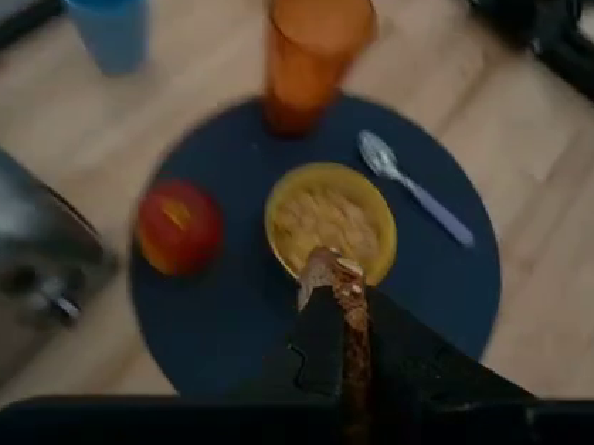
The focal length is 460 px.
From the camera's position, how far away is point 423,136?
540 mm

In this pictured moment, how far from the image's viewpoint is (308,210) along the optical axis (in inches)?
17.05

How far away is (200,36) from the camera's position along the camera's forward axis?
1.737 ft

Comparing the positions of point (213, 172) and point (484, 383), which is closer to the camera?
point (484, 383)

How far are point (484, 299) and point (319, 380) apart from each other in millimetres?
472

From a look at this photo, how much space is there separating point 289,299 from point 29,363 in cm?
23.0

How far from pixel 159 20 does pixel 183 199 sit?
26.6 centimetres

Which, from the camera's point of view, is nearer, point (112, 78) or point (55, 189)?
point (55, 189)

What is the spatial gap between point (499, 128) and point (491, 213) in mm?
121

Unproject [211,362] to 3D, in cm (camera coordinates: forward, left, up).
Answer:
(41.4, 7.6, -12.6)

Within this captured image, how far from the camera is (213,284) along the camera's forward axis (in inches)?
17.22

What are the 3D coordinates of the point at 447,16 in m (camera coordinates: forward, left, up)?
(0.619, -0.205, 0.280)

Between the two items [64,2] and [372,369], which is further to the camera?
[64,2]

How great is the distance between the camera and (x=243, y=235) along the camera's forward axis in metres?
0.459

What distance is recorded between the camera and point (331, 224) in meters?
0.425

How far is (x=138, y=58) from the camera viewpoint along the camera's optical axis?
1.576 ft

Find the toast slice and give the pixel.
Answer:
(349, 323)

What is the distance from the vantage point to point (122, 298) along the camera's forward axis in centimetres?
41.9
